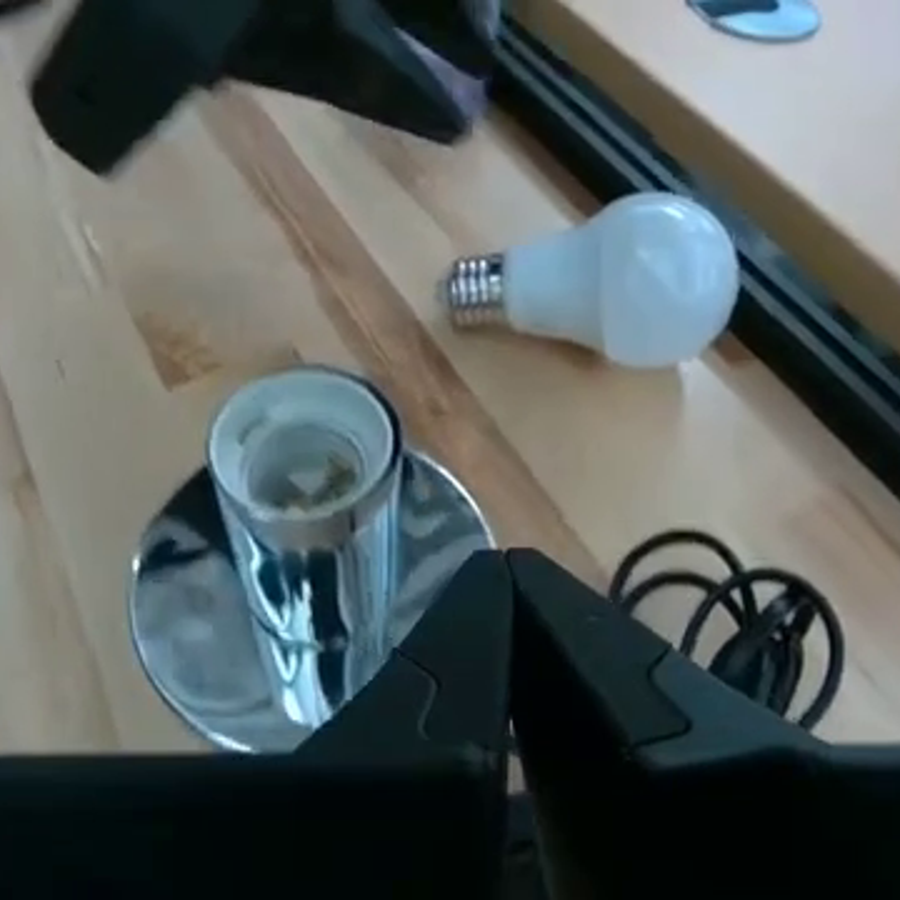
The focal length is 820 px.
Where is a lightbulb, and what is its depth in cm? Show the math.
Pixel: (621, 286)
Endpoints: (572, 231), (623, 364)
Size in the image = sqrt((623 - 572)^2 + (364 - 231)^2) = 142 px
Real size ≈ 4.7 cm
Depth = focal length * real size / size in the image = 820 * 4.7 / 142 = 27.1 cm
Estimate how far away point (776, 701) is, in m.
0.213
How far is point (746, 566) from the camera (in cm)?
24.4
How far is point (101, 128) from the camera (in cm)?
18.6
